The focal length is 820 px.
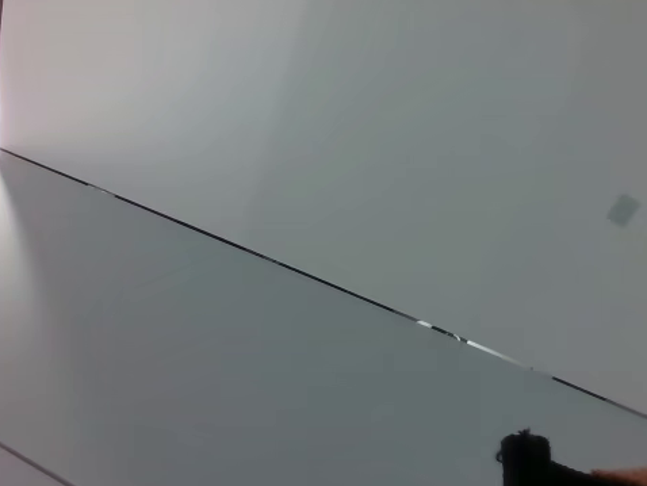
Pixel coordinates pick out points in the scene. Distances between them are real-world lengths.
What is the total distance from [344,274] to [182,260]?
187mm

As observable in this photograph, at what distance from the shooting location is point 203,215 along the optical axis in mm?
998

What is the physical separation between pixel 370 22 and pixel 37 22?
0.44 meters

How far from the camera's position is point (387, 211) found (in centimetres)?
89.1

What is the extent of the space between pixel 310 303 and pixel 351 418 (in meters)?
0.18

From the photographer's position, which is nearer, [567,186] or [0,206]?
[567,186]

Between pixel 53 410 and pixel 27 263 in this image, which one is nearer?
pixel 53 410

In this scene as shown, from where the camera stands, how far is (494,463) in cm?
74.6

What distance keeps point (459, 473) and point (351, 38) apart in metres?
0.44

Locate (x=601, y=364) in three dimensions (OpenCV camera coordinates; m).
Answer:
(0.277, 0.122, 0.842)

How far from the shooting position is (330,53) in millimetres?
862

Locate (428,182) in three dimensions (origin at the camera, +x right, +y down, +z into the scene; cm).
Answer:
(10.9, -6.4, 86.1)

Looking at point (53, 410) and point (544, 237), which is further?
point (544, 237)

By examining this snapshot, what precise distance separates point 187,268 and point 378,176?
0.790 ft

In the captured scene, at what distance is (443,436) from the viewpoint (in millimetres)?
765

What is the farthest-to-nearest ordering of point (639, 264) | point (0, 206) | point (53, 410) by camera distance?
point (0, 206) > point (639, 264) > point (53, 410)

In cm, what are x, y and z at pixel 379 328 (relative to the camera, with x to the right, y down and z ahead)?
(6.0, 9.2, 89.4)

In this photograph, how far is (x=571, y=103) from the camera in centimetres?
77.9

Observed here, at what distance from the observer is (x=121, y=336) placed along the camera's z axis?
809 millimetres

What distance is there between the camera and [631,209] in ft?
2.58

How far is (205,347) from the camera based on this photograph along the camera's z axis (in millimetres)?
817

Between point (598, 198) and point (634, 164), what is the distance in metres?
0.04

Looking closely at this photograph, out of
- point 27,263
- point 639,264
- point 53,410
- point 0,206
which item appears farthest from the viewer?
point 0,206
